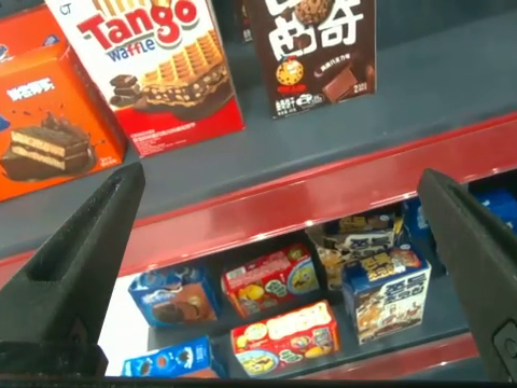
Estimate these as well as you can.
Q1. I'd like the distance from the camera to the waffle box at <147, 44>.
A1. 25.0 cm, roughly.

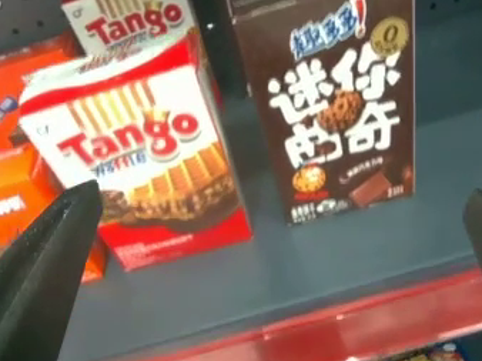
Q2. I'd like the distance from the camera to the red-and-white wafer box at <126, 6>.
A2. 37.4 cm, roughly.

